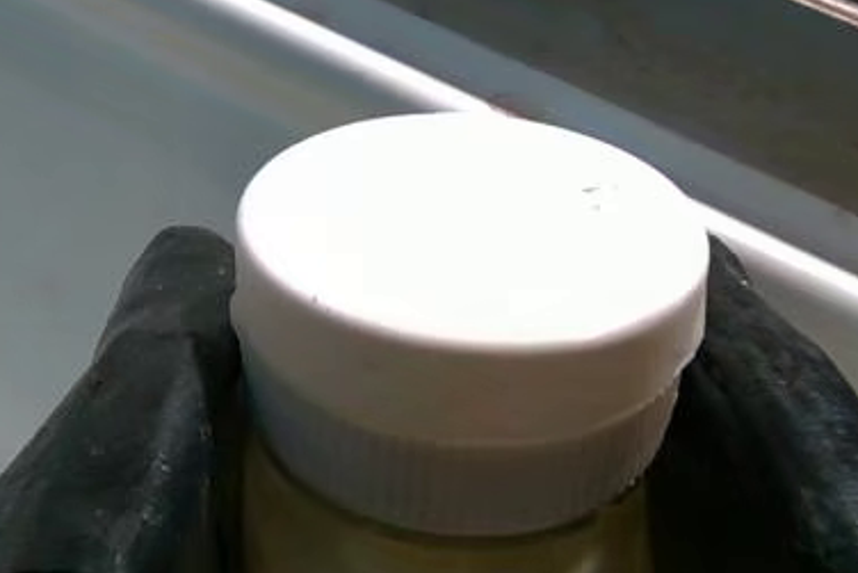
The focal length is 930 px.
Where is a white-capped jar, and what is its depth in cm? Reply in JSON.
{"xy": [466, 309], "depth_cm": 6.3}
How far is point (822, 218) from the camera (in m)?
0.130
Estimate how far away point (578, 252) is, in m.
0.069
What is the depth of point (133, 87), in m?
0.155
